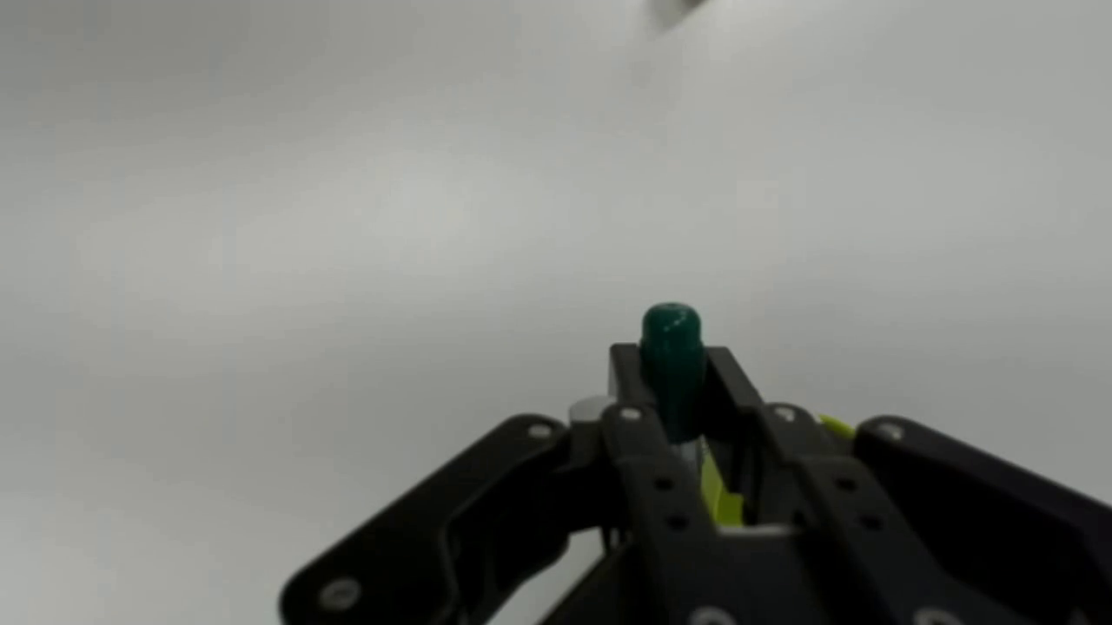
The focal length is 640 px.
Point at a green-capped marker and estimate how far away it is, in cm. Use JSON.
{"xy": [673, 357], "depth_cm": 15.4}
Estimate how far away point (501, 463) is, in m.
0.110
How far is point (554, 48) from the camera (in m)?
0.357
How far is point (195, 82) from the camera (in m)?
0.316
